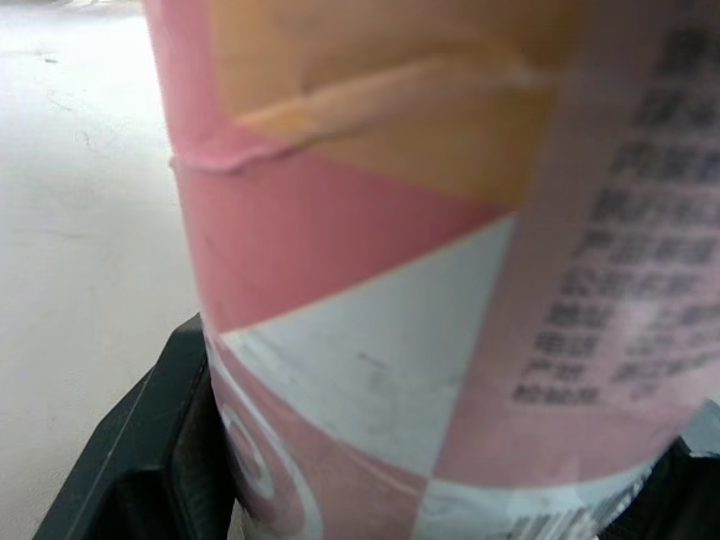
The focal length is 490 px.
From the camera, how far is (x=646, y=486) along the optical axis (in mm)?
62

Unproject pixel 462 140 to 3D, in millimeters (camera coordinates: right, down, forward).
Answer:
(8, -10, 39)

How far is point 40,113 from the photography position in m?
0.169

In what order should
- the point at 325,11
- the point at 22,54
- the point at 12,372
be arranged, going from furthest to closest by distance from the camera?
the point at 22,54
the point at 12,372
the point at 325,11

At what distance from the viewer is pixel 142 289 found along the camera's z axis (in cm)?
11.4

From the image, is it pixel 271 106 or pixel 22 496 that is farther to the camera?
pixel 22 496

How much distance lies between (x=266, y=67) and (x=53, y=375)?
3.24 inches

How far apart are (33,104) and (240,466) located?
17.0 centimetres

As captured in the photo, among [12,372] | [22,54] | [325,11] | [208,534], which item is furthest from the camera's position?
[22,54]

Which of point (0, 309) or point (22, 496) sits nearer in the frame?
point (22, 496)

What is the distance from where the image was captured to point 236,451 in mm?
64

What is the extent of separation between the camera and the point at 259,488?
63 mm

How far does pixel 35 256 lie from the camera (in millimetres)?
118

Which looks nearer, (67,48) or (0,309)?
(0,309)

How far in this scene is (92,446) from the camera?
6.0 cm

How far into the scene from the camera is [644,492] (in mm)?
63

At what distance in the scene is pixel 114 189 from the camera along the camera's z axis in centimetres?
14.2

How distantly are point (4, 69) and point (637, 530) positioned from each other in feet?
0.798

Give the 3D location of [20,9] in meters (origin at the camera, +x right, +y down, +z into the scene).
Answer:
(-0.162, -0.124, 0.230)

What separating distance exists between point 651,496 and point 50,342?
110mm

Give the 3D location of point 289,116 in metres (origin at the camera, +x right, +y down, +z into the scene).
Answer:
(-0.006, -0.014, 0.043)

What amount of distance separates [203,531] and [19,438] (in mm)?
43

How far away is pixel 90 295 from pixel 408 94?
0.100m
